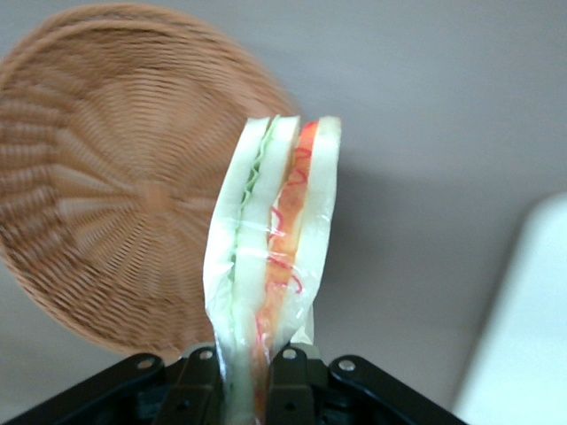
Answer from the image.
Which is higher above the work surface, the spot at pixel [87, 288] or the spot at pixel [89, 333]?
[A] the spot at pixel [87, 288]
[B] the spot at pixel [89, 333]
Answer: [B]
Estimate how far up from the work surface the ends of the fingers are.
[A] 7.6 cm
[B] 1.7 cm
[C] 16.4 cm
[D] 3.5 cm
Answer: [C]
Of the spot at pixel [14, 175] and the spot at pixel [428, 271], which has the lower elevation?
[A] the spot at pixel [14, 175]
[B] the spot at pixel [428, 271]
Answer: [B]
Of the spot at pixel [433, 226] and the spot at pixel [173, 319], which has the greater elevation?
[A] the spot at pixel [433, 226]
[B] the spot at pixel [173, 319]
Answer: [B]
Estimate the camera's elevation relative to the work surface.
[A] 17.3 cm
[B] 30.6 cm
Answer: [B]
